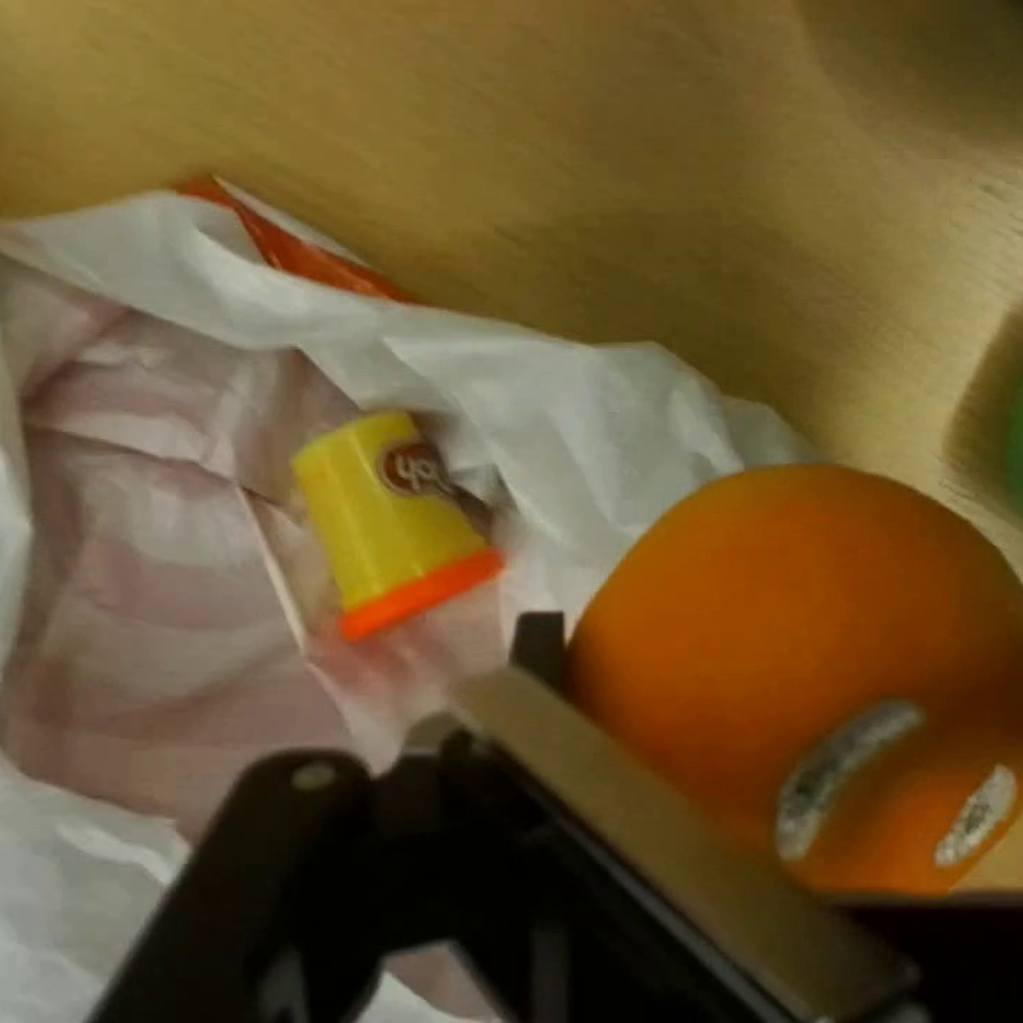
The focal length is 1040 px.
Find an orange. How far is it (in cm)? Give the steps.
Position in the image: (813, 662)
Opposite edges: (657, 524), (1016, 812)
Span in pixels = sqrt((1016 - 657)^2 + (812 - 524)^2) = 460 px
Physical span ≈ 6.4 cm
Depth = focal length * physical span / span in pixels = 1040 * 6.4 / 460 = 14.5 cm
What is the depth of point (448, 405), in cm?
30.1
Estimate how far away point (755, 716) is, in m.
0.130
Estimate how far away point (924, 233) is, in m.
0.301
